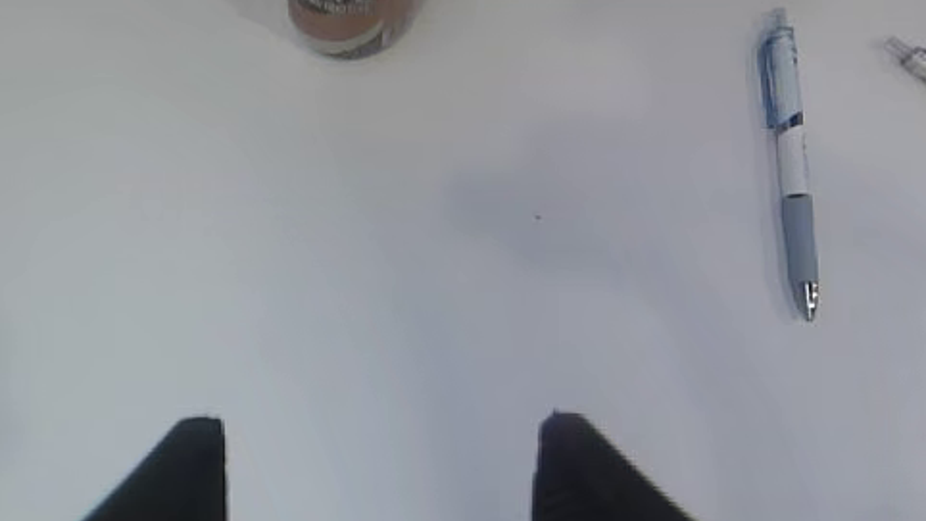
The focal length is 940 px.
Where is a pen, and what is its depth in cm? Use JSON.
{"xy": [777, 54], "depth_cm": 44.0}
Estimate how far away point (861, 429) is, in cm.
40.1
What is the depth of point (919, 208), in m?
0.430
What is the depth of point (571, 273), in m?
0.417
